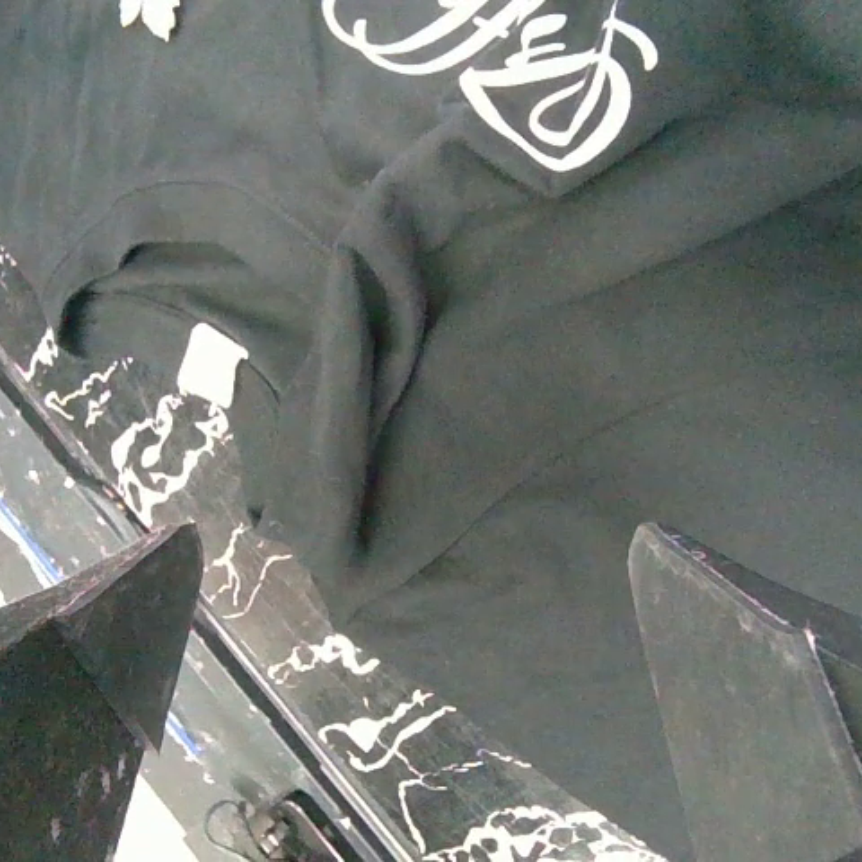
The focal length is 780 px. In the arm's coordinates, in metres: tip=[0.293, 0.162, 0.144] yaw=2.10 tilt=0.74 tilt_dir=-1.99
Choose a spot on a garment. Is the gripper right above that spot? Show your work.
Garment: pixel (573, 324)
Going straight down, the gripper lands at: (592, 401)
Error right in the picture ~ -0.007 m
Error up in the picture ~ 0.025 m
Picture right, in the arm's axes = (cos(yaw), sin(yaw)) = (cos(2.10), sin(2.10)) = (-0.505, 0.863)
Picture up, in the arm's axes = (-sin(yaw), cos(yaw)) = (-0.863, -0.505)
Move = error right * picture right + error up * picture up = -0.007 * (-0.505, 0.863) + 0.025 * (-0.863, -0.505) = (-0.018, -0.019) m
Target = tip + move = (0.293, 0.162) + (-0.018, -0.019) = (0.275, 0.143) m
Distance to move = sqrt((-0.018)**2 + (-0.019)**2) = 0.026 m
Lined up (within 0.02 m)? 0.026 >= 0.02, so no
